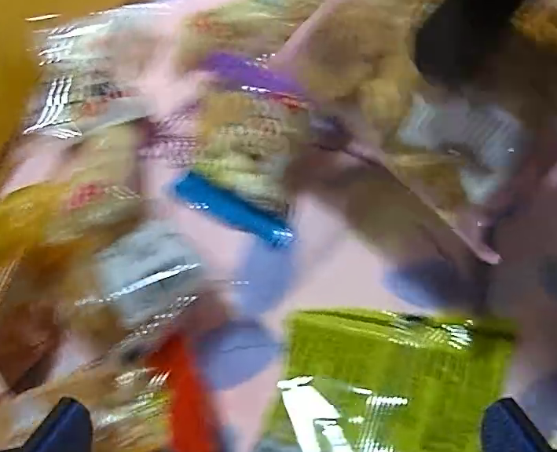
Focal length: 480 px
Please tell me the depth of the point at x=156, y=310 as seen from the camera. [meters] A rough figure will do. 0.16
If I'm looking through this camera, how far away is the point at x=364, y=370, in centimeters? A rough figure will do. 16
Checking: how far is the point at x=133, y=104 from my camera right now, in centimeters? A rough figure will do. 25
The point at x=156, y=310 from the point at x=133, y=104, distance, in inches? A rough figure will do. 5
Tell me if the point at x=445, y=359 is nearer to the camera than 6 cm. no
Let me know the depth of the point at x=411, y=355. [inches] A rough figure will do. 6
